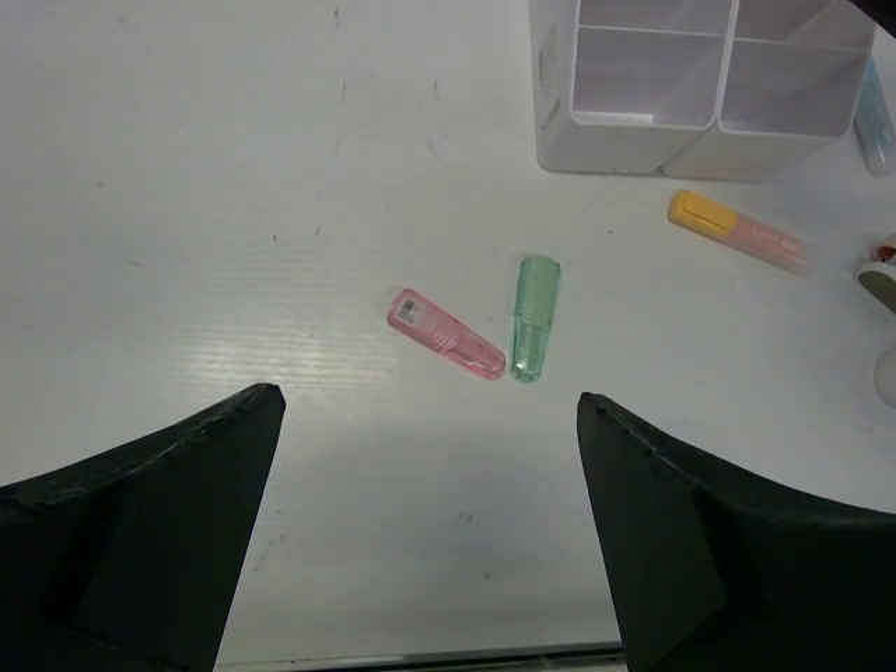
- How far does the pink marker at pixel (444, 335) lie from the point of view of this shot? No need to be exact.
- Its depth is about 36 centimeters.
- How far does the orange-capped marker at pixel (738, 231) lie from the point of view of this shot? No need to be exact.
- Its depth is about 39 centimeters.
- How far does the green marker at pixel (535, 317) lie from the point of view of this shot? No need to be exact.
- Its depth is about 37 centimeters.
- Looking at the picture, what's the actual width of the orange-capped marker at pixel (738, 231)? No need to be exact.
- roughly 2 centimeters
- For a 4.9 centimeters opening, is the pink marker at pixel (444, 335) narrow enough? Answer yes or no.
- yes
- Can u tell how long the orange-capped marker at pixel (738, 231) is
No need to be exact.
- Best guess, 12 centimeters.
